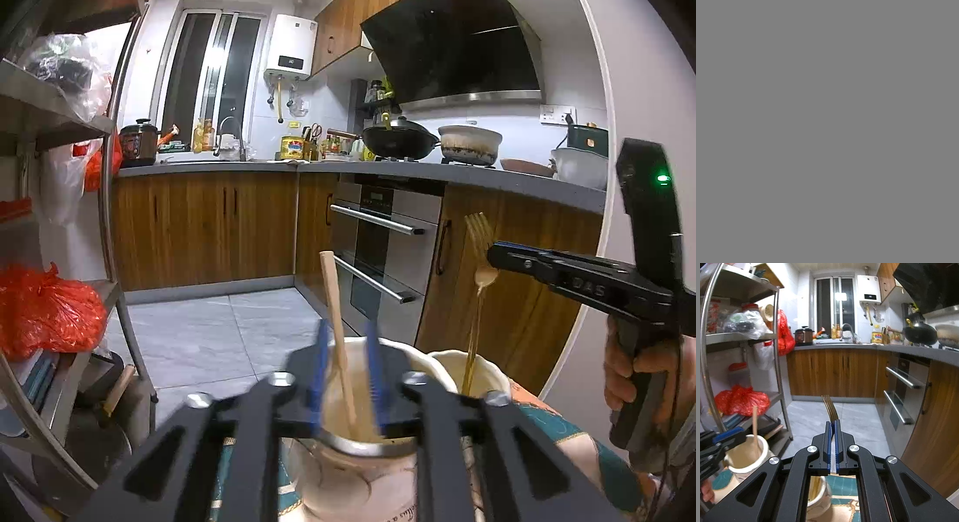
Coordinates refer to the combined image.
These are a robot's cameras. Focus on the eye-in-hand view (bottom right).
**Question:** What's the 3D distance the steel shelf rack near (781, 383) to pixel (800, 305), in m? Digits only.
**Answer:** 1.567

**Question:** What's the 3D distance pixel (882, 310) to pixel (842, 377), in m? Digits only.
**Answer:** 1.335

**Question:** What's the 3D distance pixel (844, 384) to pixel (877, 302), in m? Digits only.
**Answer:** 1.417

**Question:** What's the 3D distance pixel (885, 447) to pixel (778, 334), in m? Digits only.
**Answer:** 1.542

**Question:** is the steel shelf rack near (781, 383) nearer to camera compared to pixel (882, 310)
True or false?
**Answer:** True.

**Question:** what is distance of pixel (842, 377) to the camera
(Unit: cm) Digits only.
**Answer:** 153.7

